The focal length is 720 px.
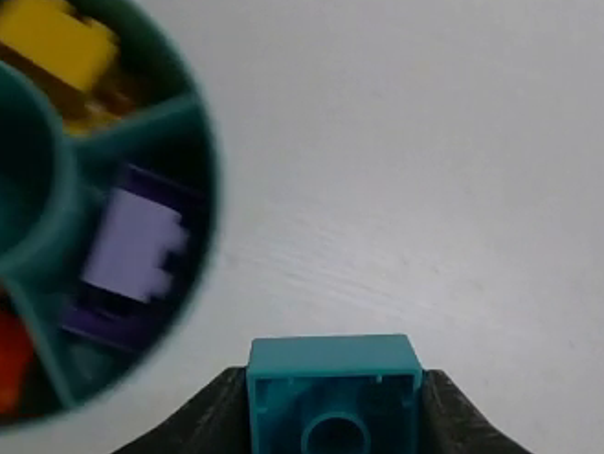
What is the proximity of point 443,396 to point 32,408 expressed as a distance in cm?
17.0

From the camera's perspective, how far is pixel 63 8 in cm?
24.4

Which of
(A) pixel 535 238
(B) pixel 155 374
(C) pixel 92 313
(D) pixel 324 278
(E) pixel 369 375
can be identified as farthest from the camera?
(A) pixel 535 238

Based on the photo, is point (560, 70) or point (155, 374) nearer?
point (155, 374)

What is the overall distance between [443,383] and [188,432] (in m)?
0.049

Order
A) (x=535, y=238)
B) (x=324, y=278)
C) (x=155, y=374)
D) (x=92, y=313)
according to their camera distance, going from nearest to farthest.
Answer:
(x=92, y=313)
(x=155, y=374)
(x=324, y=278)
(x=535, y=238)

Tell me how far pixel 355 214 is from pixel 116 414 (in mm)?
138

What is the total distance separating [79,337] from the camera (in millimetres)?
250

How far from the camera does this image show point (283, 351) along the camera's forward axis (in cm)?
14.1

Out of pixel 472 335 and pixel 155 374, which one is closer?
pixel 155 374

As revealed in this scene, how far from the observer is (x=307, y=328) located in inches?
12.78

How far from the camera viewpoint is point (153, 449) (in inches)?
3.84

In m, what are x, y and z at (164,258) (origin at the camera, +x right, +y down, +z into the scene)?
(-0.045, 0.011, 0.240)

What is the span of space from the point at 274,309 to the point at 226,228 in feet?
0.136

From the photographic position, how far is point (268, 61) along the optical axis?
1.113 ft

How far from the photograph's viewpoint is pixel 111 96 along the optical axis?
0.263 meters

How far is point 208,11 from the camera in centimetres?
33.7

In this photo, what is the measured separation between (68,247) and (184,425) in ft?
0.436

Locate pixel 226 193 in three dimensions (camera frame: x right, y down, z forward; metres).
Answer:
(-0.033, -0.014, 0.327)

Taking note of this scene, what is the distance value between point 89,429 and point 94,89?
14.1 cm

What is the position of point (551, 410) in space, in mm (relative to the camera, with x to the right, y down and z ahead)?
(124, 91, 341)

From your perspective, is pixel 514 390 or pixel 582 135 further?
pixel 582 135

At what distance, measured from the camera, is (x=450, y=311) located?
33.9 cm
